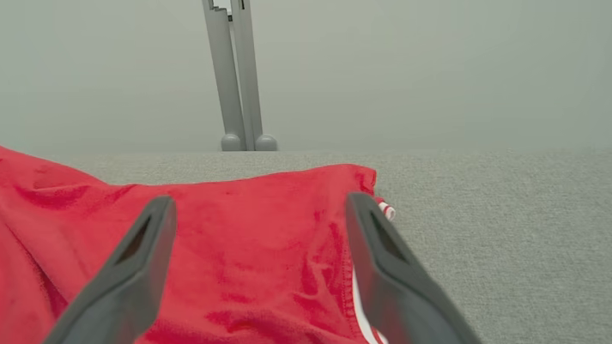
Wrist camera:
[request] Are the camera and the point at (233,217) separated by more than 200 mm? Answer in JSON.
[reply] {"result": true}
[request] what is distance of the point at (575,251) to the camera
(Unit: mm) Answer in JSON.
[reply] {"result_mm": 320}
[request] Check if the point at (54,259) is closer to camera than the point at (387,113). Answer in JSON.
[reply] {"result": true}
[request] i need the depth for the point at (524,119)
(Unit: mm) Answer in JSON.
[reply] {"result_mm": 749}
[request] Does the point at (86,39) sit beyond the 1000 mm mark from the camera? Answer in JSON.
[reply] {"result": false}
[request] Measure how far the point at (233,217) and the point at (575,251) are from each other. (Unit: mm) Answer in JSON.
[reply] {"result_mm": 244}
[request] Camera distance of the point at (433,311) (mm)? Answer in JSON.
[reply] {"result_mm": 79}
